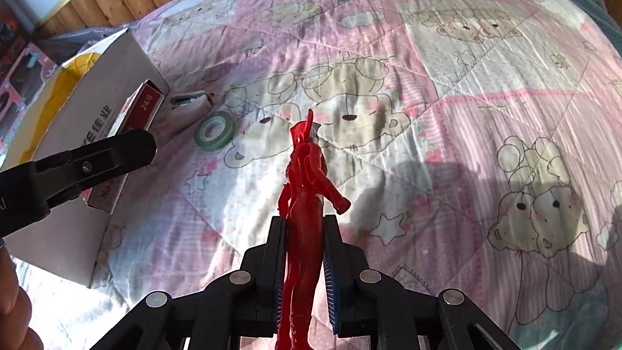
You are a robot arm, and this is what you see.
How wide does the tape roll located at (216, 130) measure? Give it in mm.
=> Around 47 millimetres
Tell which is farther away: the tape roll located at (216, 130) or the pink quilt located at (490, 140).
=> The tape roll
